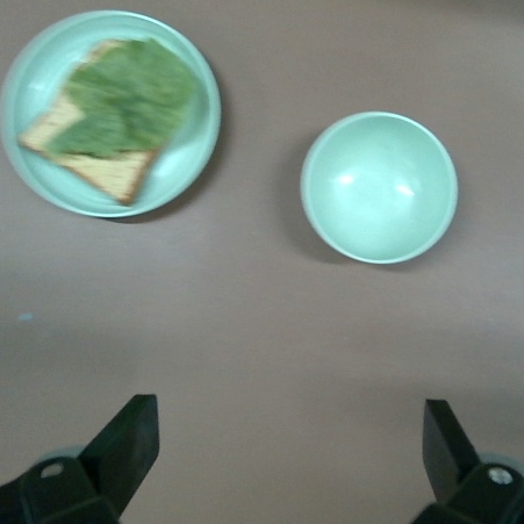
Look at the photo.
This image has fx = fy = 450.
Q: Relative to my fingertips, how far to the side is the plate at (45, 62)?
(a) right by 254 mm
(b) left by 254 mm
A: b
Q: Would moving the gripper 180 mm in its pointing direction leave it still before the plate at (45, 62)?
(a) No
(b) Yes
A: b
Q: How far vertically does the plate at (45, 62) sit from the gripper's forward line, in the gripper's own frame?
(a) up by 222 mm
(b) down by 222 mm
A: a
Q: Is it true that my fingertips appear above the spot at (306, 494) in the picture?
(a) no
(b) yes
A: b
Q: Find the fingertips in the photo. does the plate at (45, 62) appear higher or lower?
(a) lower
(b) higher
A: b
